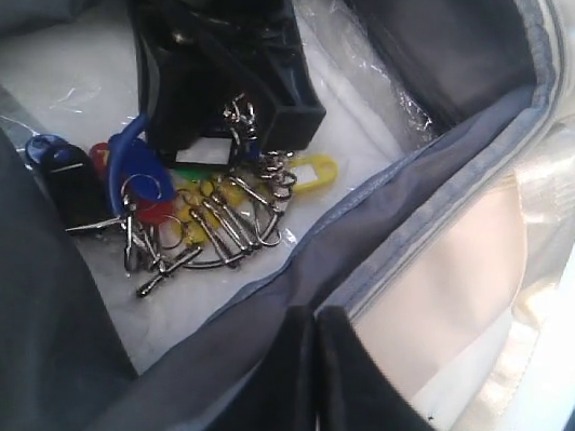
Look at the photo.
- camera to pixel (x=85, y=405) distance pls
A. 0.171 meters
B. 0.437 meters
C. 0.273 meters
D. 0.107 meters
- A
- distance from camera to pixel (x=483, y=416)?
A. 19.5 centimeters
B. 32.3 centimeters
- B
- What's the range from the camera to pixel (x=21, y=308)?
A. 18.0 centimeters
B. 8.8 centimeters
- A
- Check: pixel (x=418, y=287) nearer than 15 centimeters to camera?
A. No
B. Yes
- A
